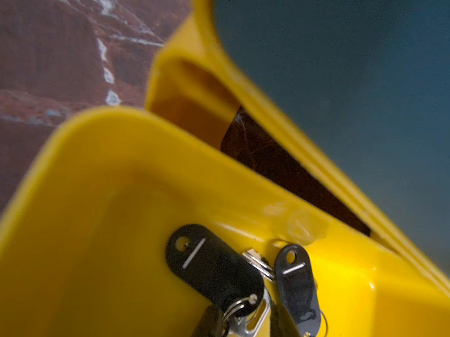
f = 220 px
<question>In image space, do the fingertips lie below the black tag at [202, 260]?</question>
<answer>Yes.</answer>
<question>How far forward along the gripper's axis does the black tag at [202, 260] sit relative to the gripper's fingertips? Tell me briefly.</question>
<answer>1.3 cm along the approach axis.</answer>
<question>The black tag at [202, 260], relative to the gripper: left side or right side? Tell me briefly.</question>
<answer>Hmm, left.</answer>
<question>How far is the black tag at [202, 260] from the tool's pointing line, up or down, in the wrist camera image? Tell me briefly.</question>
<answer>Moving 1.8 cm up aligns it.</answer>
